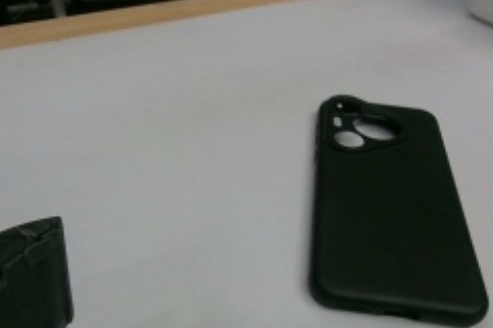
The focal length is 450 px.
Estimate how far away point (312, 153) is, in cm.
27.0
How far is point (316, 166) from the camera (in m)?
0.25
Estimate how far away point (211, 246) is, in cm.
21.4
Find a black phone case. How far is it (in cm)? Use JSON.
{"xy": [392, 213], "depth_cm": 22.3}
